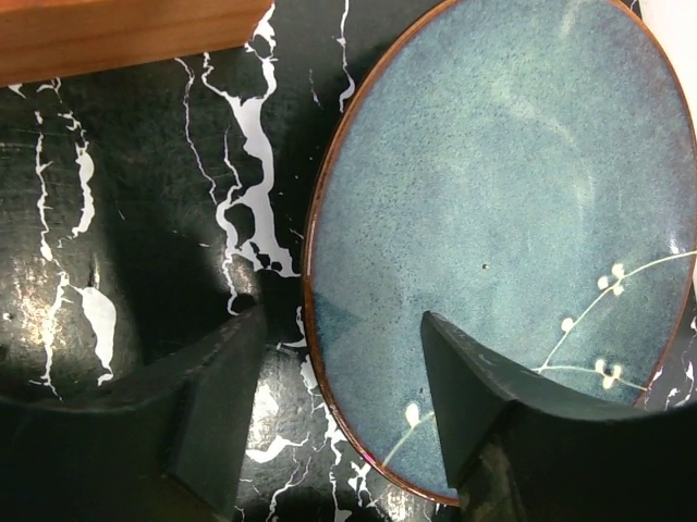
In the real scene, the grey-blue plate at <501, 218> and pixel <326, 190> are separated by 9.1 cm, point to point.
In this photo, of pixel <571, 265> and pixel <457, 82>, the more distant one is pixel <571, 265>.
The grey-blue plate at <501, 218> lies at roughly 18.2 cm from the camera.
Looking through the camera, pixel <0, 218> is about 11.7 cm away.
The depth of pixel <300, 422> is 16.7 cm.
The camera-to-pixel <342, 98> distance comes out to 15.3 cm.
